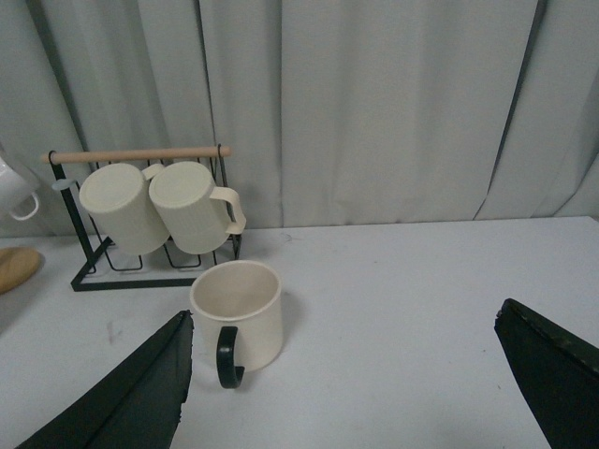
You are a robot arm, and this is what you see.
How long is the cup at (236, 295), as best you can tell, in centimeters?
Roughly 12.1 centimeters at its longest.
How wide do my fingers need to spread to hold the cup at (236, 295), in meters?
I'd say 0.083 meters.
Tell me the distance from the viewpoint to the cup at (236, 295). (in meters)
0.447 meters from the camera.
